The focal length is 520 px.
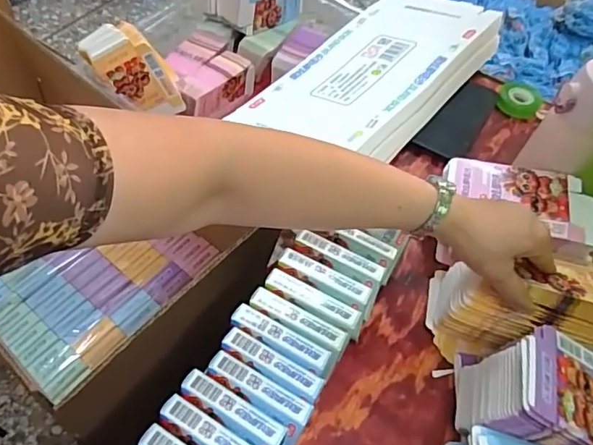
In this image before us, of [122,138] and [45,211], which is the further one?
[122,138]

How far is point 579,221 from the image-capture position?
55.4 cm

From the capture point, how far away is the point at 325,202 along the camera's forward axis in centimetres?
38.9

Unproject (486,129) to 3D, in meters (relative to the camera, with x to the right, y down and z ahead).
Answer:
(0.257, -0.128, 0.731)

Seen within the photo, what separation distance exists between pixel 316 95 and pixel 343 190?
0.330m

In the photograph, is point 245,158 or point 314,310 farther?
point 314,310

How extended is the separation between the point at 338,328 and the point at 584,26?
3.047 feet

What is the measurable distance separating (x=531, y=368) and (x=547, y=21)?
0.892 metres

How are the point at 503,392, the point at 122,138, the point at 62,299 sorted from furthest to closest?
the point at 62,299
the point at 503,392
the point at 122,138

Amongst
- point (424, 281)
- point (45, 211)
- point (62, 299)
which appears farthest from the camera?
point (62, 299)

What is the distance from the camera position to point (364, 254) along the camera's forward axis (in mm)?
519

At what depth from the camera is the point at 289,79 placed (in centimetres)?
72.0

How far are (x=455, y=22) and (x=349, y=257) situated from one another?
0.449 m

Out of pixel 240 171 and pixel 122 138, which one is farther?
pixel 240 171

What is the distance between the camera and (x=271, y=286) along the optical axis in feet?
1.584

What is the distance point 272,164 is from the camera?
0.354 metres

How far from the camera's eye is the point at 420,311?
562 millimetres

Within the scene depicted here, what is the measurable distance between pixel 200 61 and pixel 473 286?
1.907 ft

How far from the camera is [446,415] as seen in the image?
504 mm

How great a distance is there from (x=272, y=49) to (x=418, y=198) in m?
0.577

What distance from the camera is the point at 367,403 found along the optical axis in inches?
19.77

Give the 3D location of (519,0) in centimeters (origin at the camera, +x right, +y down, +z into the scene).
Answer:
(47.0, -47.3, 113.9)

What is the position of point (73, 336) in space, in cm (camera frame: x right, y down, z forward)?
(-32.8, 16.7, 73.2)
